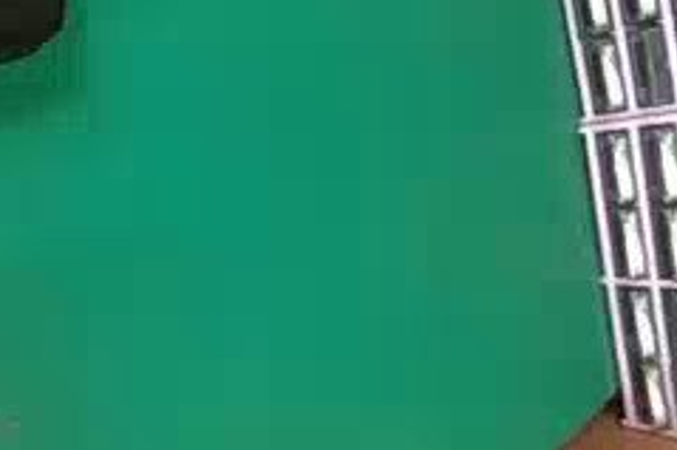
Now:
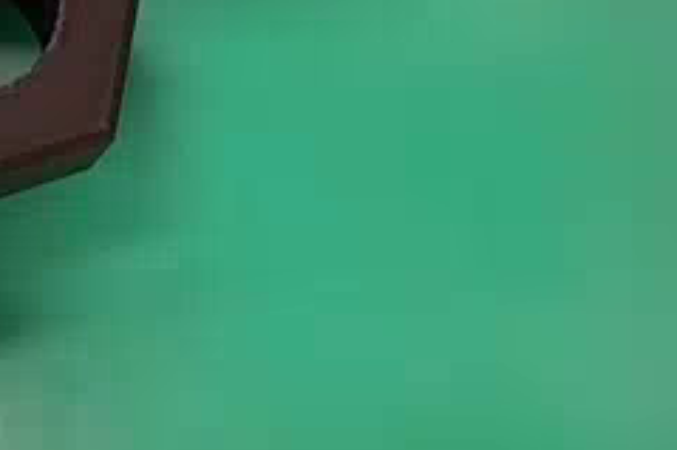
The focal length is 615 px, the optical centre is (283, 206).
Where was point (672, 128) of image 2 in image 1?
[420, 37]
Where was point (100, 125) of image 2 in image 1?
[58, 22]
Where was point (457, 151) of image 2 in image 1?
[272, 50]
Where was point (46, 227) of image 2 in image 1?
[11, 94]
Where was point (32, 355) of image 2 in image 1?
[11, 172]
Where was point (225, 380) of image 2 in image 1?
[131, 191]
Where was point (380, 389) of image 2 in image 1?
[229, 199]
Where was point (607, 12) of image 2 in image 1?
out of view
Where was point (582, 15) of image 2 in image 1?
out of view
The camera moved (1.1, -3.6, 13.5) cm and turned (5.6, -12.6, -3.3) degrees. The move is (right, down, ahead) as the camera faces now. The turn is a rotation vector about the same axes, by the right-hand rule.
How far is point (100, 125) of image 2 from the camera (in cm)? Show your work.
Same point in image 1: (58, 22)
Lens distortion: small
With the camera's turn undone = (58, 22) rotated by (-5.6, 12.6, 3.3) degrees = (214, 86)
Disparity in x = 214 - 100 = 114 px
Pixels from centre = 214 - 283 = -69 px
Depth = (focal length · move right - pixels from centre · move ahead) / disparity = (615 · 1.1 - (-69) · 13.5) / 114 = (676.5 - (-931.5)) / 114 = 1608 / 114 = 14.1 cm
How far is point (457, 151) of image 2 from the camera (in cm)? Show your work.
Same point in image 1: (272, 50)
Lens distortion: small
With the camera's turn undone = (272, 50) rotated by (-5.6, 12.6, 3.3) degrees = (415, 114)
Disparity in x = 415 - 457 = -42 px
Pixels from centre = 415 - 283 = 132 px
Depth = (focal length · move right - pixels from centre · move ahead) / disparity = (615 · 1.1 - 132 · 13.5) / (-42) = (676.5 - 1782) / (-42) = -1105.5 / (-42) = 26.3 cm
